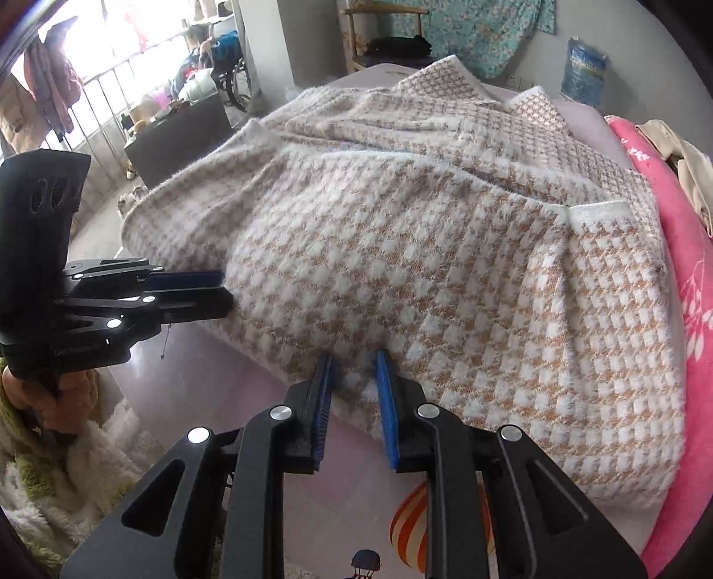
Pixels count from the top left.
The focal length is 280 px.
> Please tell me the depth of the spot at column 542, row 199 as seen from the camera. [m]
That's 0.150 m.
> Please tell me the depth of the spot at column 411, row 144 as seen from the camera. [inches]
I'd say 7.4 in.
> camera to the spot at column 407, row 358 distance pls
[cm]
I'd say 11.9 cm.
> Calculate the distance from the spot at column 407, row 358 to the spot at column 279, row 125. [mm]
I get 306 mm.
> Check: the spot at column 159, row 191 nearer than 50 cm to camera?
Yes
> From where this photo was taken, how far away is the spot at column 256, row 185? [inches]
8.2 in from the camera.
